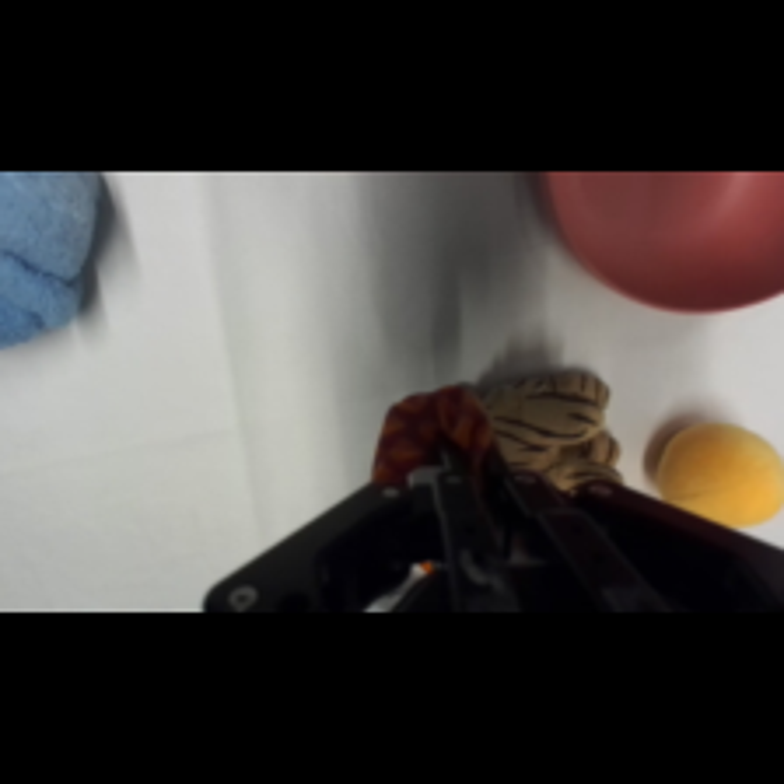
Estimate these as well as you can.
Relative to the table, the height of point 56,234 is 5.2 cm.
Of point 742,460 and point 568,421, point 568,421 is higher.
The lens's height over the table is 29.2 cm.
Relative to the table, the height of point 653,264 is 1.6 cm.
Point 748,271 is 3.7 cm above the table.
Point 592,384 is 2.0 cm above the table.
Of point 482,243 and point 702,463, point 702,463 is higher.
